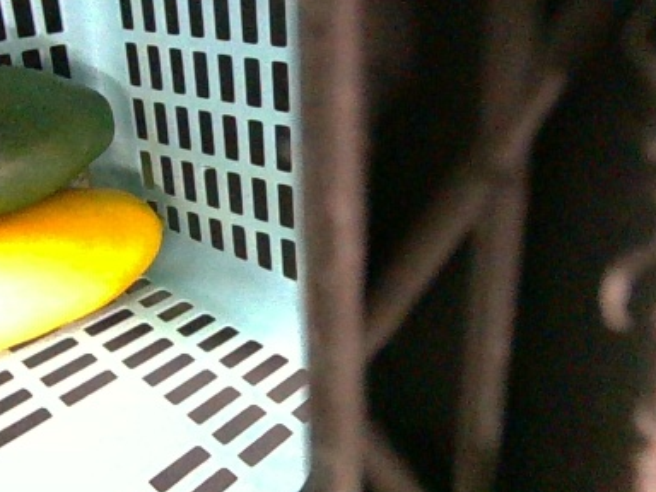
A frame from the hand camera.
- Camera distance of the spot at column 156, row 19? No need to be exact. Tell me briefly.
- Depth: 28 centimeters.
- If I'm looking through this camera, how far away is the mango located at column 12, row 274? No need to be exact. Tell me briefly.
- Roughly 25 centimeters.
- I want to know how far the spot at column 2, row 127 is from the camera. No need to be exact. Tell me briefly.
- Roughly 24 centimeters.
- Give the depth of the spot at column 79, row 269 relative to the camera. No need to be exact. Tell me briefly.
- About 26 centimeters from the camera.
